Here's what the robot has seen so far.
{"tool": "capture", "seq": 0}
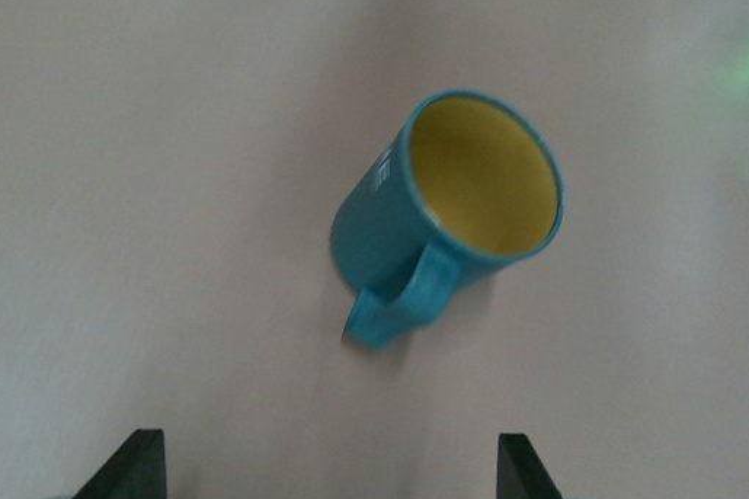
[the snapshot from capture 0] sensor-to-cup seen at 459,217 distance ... 28 cm
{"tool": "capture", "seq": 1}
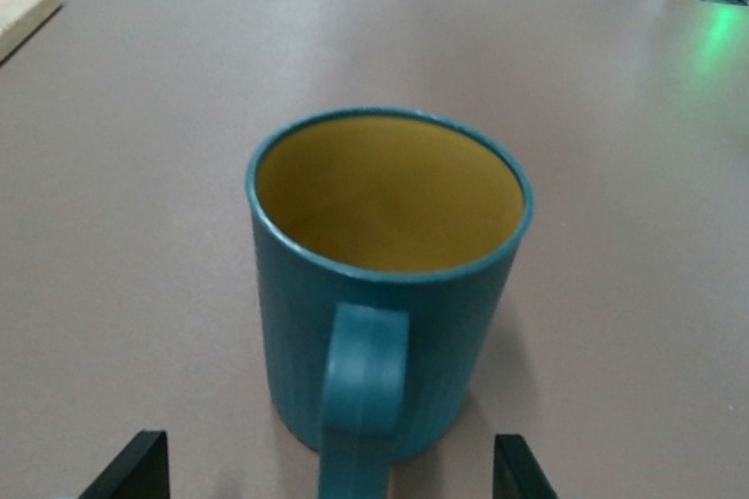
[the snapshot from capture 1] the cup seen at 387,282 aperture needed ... 7 cm
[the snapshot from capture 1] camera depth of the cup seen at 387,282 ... 13 cm
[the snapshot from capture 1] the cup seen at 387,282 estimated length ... 11 cm
